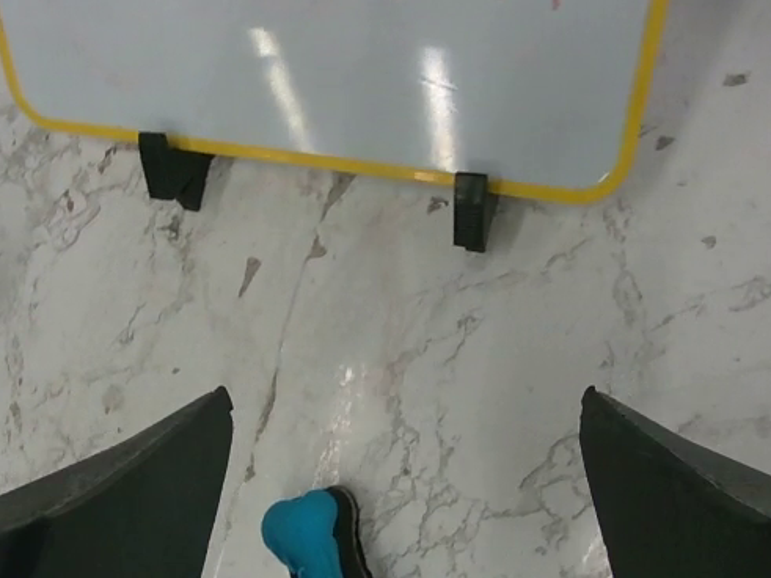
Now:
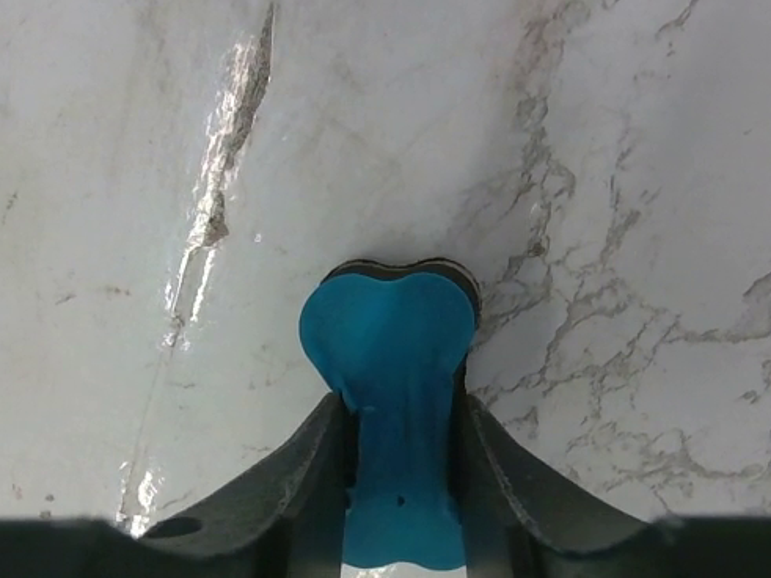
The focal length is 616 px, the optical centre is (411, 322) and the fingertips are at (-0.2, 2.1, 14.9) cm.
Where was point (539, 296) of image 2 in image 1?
[410, 497]
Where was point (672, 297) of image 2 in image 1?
[480, 492]
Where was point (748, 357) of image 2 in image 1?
[532, 524]
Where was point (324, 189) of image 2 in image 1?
[299, 449]
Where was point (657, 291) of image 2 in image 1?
[471, 489]
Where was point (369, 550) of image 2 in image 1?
out of view
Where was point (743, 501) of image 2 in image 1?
out of view
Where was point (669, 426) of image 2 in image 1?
[498, 573]
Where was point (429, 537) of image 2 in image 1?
out of view
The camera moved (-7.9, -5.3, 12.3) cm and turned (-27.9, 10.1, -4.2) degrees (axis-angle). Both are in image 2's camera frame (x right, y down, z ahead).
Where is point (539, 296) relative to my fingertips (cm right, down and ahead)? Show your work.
Match in image 1: (410, 497)
Lens distortion: small
With the camera's turn undone = (410, 497) rotated by (27.9, -10.1, 4.2) degrees = (297, 186)
Shift in x = 297 - 539 = -242 px
Pixels from centre = 297 - 411 = -114 px
Depth = (focal length × move right - pixels from centre × move ahead) / shift = (616 × (-7.9) - (-114) × 12.3) / (-242) = (-4866.4 - (-1402.2)) / (-242) = -3464.2 / (-242) = 14.3 cm
Right of the camera = (x - centre x) × depth / focal length = (539 - 411) × 14.3 / 616 = 3.0 cm
Down from the camera = (y - centre y) × depth / focal length = (296 - 322) × 14.3 / 616 = -0.6 cm
From the fingertips = (right, down, depth) - fingertips = (3.0, -0.6, 14.3) - (-0.2, 2.1, 14.9) = (3.2, -2.7, -0.6) cm
Is that point where the fingertips would close? no
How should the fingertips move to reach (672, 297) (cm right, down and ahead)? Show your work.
Match in image 1: (480, 492)
Lens distortion: small
With the camera's turn undone = (480, 492) rotated by (27.9, -10.1, 4.2) degrees = (367, 186)
Shift in x = 367 - 672 = -305 px
Pixels from centre = 367 - 411 = -44 px
Depth = (focal length × move right - pixels from centre × move ahead) / shift = (616 × (-7.9) - (-44) × 12.3) / (-305) = (-4866.4 - (-541.2)) / (-305) = -4325.2 / (-305) = 14.2 cm
Right of the camera = (x - centre x) × depth / focal length = (672 - 411) × 14.2 / 616 = 6.0 cm
Down from the camera = (y - centre y) × depth / focal length = (297 - 322) × 14.2 / 616 = -0.6 cm
From the fingertips = (right, down, depth) - fingertips = (6.0, -0.6, 14.2) - (-0.2, 2.1, 14.9) = (6.2, -2.7, -0.7) cm
Is that point where the fingertips would close? no
